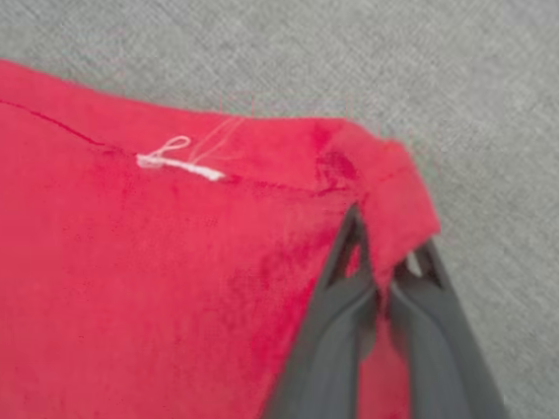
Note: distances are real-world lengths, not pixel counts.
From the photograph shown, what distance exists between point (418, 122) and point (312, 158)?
4.7 centimetres

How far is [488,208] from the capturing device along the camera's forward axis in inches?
6.93

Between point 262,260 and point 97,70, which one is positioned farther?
point 97,70

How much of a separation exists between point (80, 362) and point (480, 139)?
0.156 m

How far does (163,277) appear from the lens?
0.171 meters

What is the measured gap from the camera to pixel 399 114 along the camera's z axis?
0.591ft

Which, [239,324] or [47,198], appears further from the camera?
[47,198]

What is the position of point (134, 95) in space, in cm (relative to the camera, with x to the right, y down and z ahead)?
(-5.1, -4.1, 18.4)

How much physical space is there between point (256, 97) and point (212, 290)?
0.232 feet

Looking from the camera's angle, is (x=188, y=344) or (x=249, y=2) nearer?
(x=188, y=344)

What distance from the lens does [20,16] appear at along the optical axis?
0.620 ft

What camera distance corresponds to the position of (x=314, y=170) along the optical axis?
0.163m

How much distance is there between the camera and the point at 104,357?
16.1 centimetres

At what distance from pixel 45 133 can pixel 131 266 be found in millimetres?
55

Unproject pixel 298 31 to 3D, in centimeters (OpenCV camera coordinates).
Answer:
(0.7, -6.9, 18.5)

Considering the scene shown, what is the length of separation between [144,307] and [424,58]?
13.6 centimetres

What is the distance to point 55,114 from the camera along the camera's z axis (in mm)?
181

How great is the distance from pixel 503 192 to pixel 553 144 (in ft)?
0.102

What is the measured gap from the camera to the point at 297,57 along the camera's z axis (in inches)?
7.23

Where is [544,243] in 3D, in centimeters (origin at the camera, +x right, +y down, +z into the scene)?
(10.3, 1.3, 17.4)

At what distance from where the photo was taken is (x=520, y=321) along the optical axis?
17.2 centimetres
